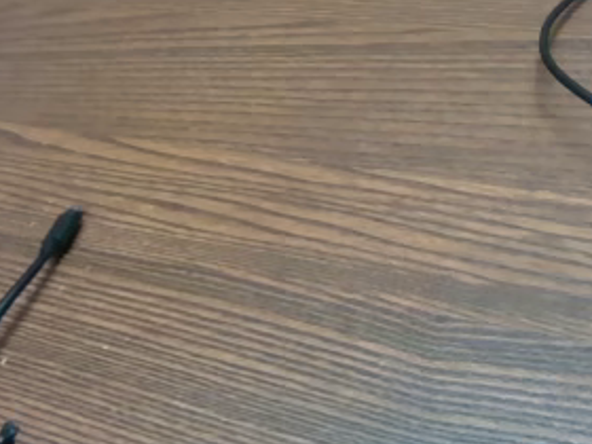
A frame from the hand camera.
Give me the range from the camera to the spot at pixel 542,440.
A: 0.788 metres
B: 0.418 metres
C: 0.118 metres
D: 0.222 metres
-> D
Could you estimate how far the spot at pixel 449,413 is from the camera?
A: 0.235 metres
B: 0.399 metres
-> A
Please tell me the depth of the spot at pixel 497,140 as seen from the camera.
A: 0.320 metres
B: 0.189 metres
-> A
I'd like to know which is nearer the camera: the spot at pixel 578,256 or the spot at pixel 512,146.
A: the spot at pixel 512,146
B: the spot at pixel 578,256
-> B
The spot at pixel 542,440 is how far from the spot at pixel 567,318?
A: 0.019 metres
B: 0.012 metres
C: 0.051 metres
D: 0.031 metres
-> C
